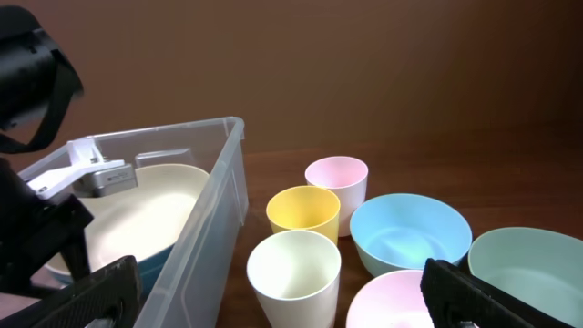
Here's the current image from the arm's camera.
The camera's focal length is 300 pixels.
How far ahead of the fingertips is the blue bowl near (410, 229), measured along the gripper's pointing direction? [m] 0.225 metres
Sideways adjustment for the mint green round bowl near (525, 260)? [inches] right 9.1 inches
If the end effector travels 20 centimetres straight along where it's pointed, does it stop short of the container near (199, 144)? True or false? true
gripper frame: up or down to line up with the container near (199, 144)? down
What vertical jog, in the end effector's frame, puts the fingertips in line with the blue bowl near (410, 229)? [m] down 0.153 metres
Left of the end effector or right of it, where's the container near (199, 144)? left
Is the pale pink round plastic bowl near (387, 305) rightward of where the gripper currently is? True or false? true
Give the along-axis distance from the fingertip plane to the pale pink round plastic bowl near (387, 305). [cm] 11.2 centimetres
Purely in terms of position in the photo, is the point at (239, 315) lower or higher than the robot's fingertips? lower
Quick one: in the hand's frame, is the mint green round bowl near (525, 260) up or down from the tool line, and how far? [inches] down 5.4 inches
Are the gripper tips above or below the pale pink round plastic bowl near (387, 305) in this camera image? above
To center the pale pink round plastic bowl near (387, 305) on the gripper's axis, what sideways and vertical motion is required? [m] right 0.086 metres and down 0.150 metres
